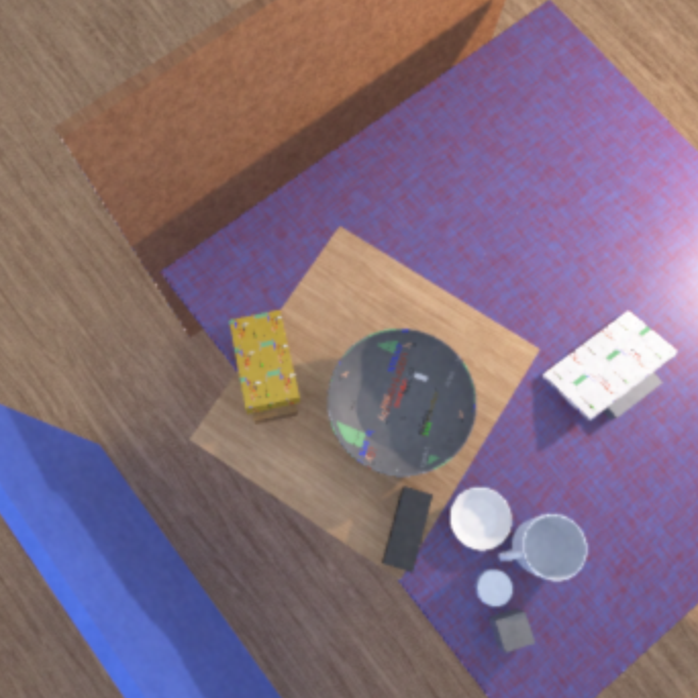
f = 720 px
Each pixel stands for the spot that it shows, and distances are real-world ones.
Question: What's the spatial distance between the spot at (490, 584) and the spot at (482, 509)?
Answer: 11.1 cm.

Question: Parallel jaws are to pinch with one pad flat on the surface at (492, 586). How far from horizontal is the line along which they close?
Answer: 89°.

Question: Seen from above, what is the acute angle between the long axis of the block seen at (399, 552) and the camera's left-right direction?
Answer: 74°.

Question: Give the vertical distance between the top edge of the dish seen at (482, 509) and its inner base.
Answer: 2.0 cm.

